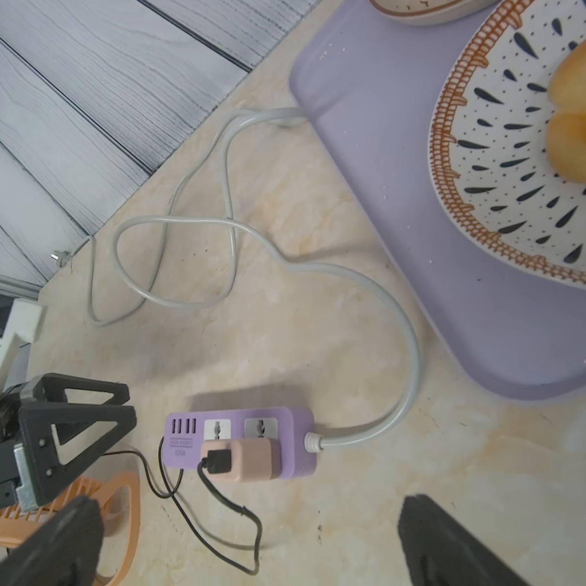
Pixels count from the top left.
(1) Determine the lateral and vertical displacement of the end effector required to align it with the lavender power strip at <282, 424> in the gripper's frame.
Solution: 0.9 in right and 3.8 in down
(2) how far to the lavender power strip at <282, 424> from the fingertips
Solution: 6.1 in
